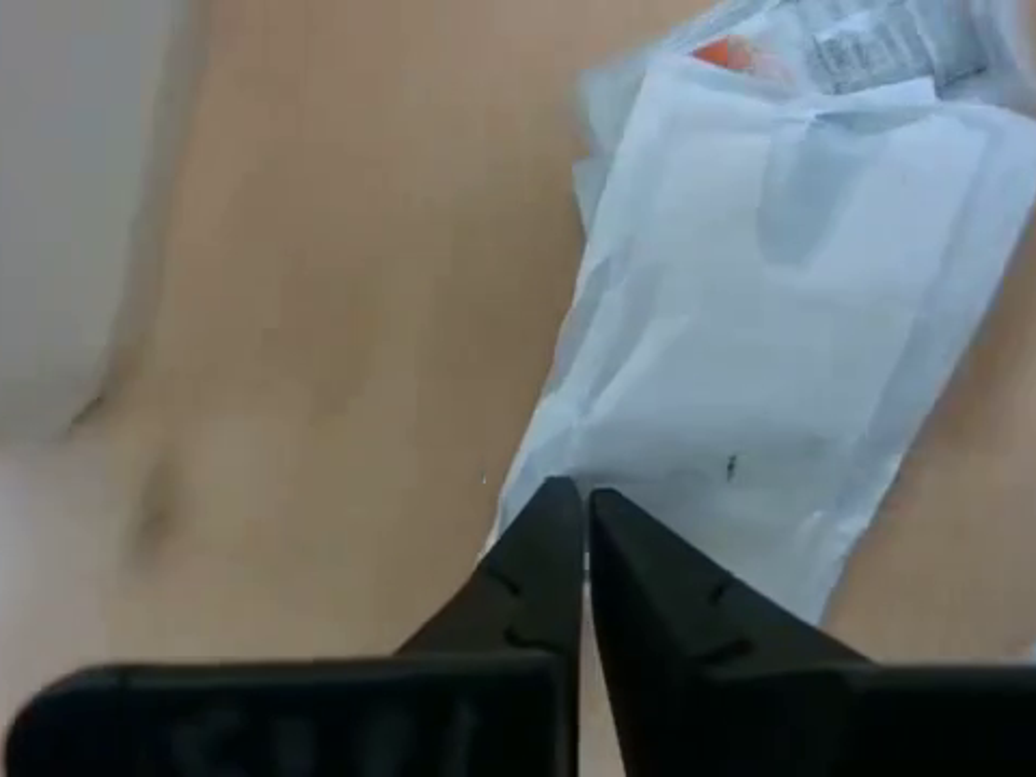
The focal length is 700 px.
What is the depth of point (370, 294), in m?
0.11
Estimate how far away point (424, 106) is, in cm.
10.8
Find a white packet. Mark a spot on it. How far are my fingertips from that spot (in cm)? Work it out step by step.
Where the fingertips would meet: pixel (590, 518), depth: about 11.0 cm
White packet: pixel (778, 324), depth: about 10.1 cm
Ahead = object depth - fingertip depth = 10.1 - 11.0 = -0.9 cm
Right of the fingertips: about 2.7 cm
Down from the fingertips: about -2.9 cm
Total distance = sqrt(ahead^2 + right^2 + down^2) = sqrt((-0.9)^2 + 2.7^2 + (-2.9)^2) = 4.1 cm
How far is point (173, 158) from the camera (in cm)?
11.2
